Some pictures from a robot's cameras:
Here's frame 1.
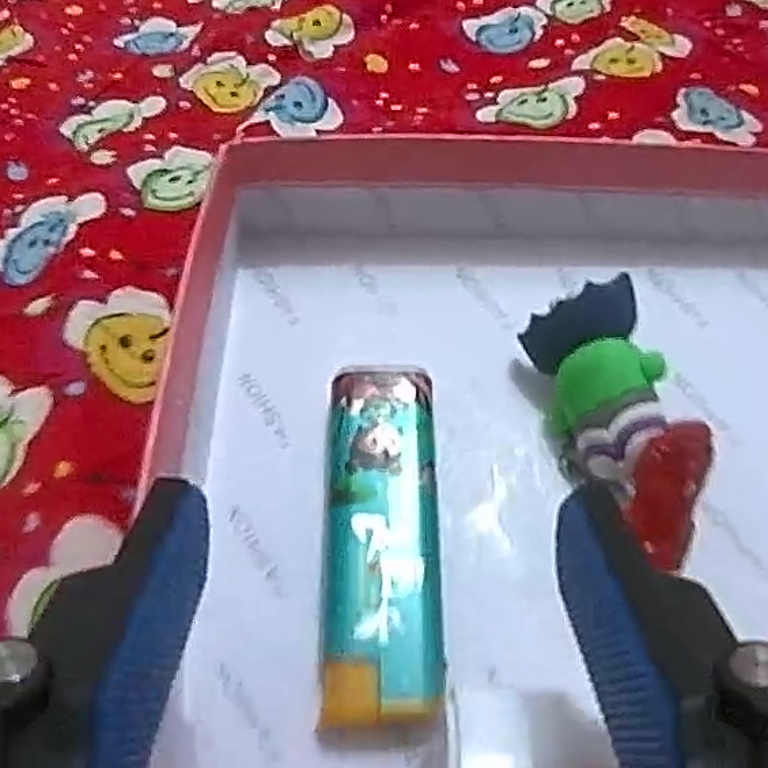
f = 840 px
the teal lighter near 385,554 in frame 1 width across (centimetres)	2
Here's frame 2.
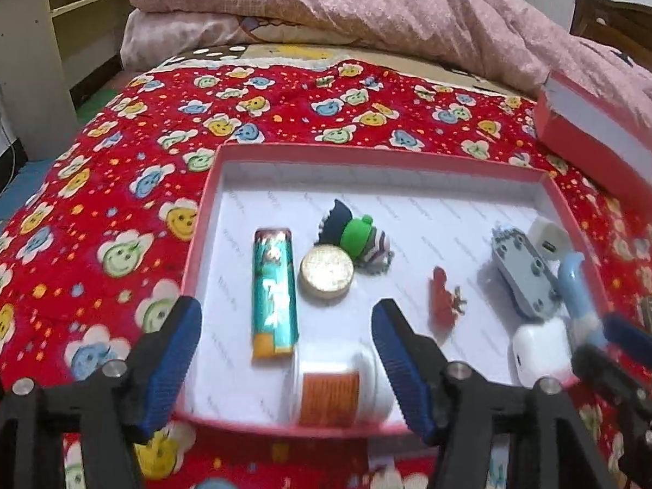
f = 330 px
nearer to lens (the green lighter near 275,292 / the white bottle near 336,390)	white bottle
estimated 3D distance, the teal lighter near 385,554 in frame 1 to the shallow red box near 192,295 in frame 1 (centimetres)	7
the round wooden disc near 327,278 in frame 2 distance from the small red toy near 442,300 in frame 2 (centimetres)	7
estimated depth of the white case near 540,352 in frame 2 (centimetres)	14
